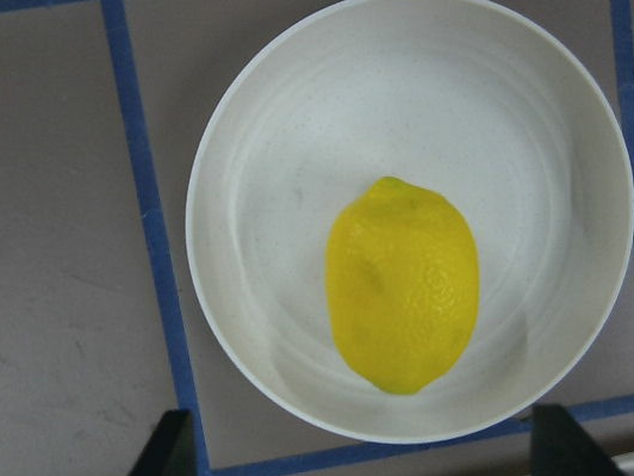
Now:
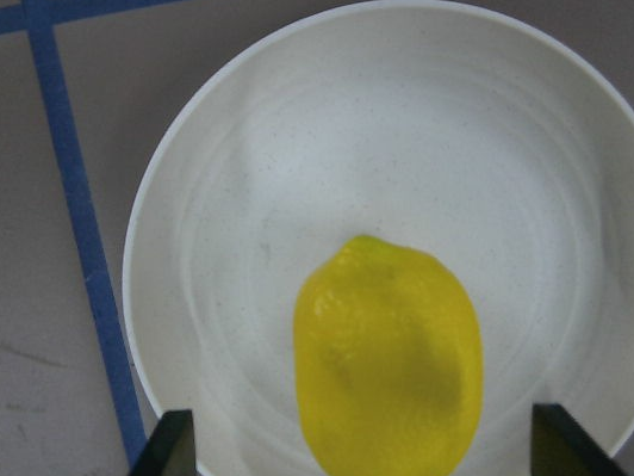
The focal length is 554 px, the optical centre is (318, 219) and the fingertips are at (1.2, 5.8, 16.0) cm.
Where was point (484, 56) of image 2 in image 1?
[483, 39]
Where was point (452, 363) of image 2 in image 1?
[460, 274]
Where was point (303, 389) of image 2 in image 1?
[340, 295]
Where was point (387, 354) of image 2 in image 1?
[411, 265]
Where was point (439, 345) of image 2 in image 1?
[450, 259]
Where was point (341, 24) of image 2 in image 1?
[371, 7]
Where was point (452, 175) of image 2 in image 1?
[453, 137]
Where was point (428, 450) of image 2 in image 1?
[438, 342]
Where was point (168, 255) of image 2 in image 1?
[219, 195]
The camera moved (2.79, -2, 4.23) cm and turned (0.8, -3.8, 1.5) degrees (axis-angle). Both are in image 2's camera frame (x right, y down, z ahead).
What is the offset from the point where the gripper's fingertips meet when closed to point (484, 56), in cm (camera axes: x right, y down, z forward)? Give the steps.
Same point in image 1: (483, 39)
Lens distortion: small
Without the rotation = (483, 39) rotated by (-0.8, 3.8, -1.5) degrees = (518, 39)
Disparity in x = 518 - 484 = 34 px
Pixels from centre = 518 - 318 = 200 px
Depth = (focal length · move right - pixels from centre · move ahead) / disparity = (554 · 2.79 - 200 · 4.23) / 34 = (1545.66 - 846) / 34 = 699.66 / 34 = 20.6 cm
Right of the camera = (x - centre x) · depth / focal length = (484 - 318) · 20.6 / 554 = 6.2 cm
Down from the camera = (y - centre y) · depth / focal length = (56 - 219) · 20.6 / 554 = -6.1 cm
From the fingertips = (right, down, depth) - fingertips = (6.2, -6.1, 20.6) - (1.2, 5.8, 16.0) = (5.0, -11.9, 4.6) cm
Between the fingers? no
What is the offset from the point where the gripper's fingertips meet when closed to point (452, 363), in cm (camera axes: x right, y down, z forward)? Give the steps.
Same point in image 1: (460, 274)
Lens distortion: small
Without the rotation = (460, 274) rotated by (-0.8, 3.8, -1.5) degrees = (502, 279)
Disparity in y = 279 - 363 = -84 px
Pixels from centre = 279 - 219 = 60 px
Depth = (focal length · move down - pixels from centre · move ahead) / disparity = (554 · (-2) - 60 · 4.23) / (-84) = (-1108 - 253.8) / (-84) = -1361.8 / (-84) = 16.2 cm
Right of the camera = (x - centre x) · depth / focal length = (452 - 318) · 16.2 / 554 = 3.9 cm
Down from the camera = (y - centre y) · depth / focal length = (363 - 219) · 16.2 / 554 = 4.2 cm
From the fingertips = (right, down, depth) - fingertips = (3.9, 4.2, 16.2) - (1.2, 5.8, 16.0) = (2.7, -1.6, 0.2) cm
Between the fingers? maybe
